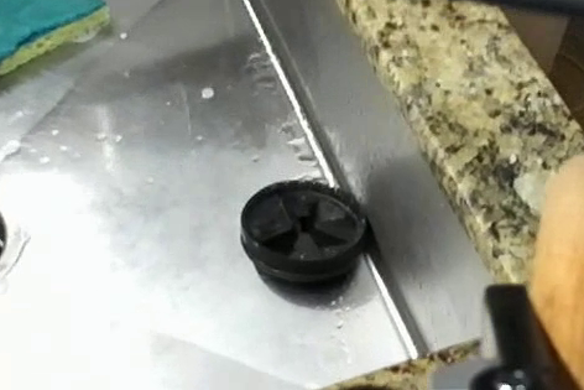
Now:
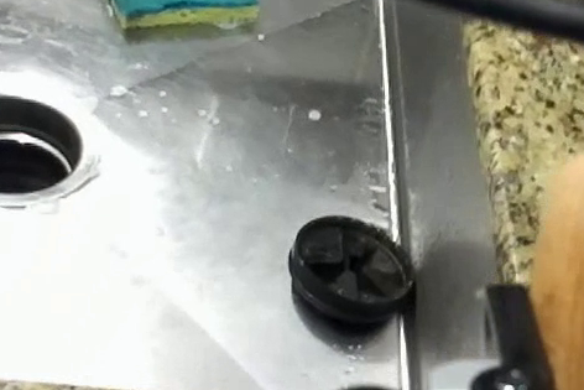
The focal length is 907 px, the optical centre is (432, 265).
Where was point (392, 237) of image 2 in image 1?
[329, 182]
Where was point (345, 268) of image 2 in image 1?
[298, 232]
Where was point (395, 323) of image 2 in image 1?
[364, 263]
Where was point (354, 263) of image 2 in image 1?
[304, 223]
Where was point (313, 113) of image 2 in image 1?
[206, 92]
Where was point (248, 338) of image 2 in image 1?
[239, 332]
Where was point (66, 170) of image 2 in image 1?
out of view
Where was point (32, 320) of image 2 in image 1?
out of view
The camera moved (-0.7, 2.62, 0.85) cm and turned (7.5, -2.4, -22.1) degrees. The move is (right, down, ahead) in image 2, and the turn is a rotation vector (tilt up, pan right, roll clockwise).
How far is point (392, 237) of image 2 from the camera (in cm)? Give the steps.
Same point in image 1: (329, 182)
Lens distortion: small
With the camera's turn undone = (329, 182) rotated by (-7.5, 2.4, 22.1) degrees = (383, 273)
Parallax in y = 273 − 237 = 36 px
Pixels from centre = 273 − 265 = 8 px
Depth = (focal length × move down − pixels from centre × move ahead) / parallax = (907 × 2.62 − 8 × 0.85) / 36 = (2376.34 − 6.8) / 36 = 2369.54 / 36 = 65.8 cm
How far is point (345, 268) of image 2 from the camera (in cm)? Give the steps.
Same point in image 1: (298, 232)
Lens distortion: small
With the camera's turn undone = (298, 232) rotated by (-7.5, 2.4, 22.1) degrees = (335, 307)
Parallax in y = 307 − 268 = 39 px
Pixels from centre = 307 − 265 = 42 px
Depth = (focal length × move down − pixels from centre × move ahead) / parallax = (907 × 2.62 − 42 × 0.85) / 39 = (2376.34 − 35.7) / 39 = 2340.64 / 39 = 60.0 cm
